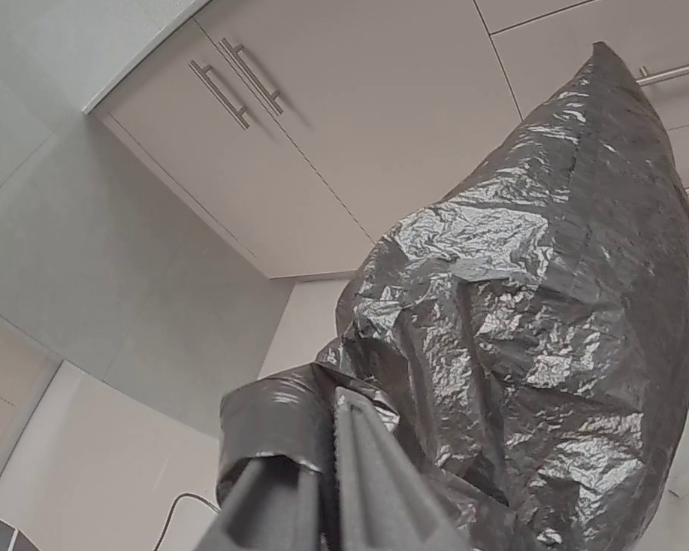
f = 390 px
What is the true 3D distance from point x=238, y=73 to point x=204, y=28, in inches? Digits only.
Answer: 3.6
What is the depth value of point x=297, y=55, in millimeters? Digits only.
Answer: 505
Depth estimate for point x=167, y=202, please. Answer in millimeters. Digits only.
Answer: 891
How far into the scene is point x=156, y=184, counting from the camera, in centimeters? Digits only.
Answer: 86.8
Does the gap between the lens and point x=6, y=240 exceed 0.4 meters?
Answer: Yes
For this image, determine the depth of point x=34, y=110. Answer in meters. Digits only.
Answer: 0.613
